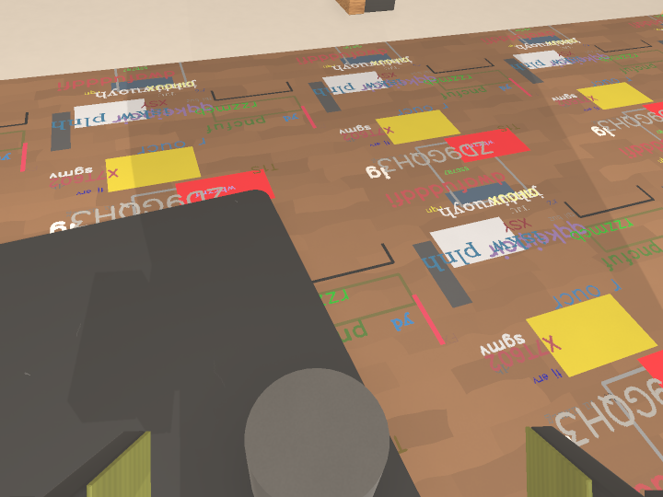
From the camera's point of view, how much farther is the spot at (145, 130) than the spot at (360, 355)?
10.3 centimetres
Find the distance between the cylinder at pixel (316, 437) and the camera.
14.9 centimetres
The spot at (42, 257) — depth?
23.1 centimetres
Say how far the cylinder at pixel (316, 437) is from the spot at (599, 132).
30.9 centimetres
dist the spot at (145, 130) to the spot at (360, 355)?
20.8 centimetres
is the camera less than 8 centimetres away from the spot at (349, 435)
no
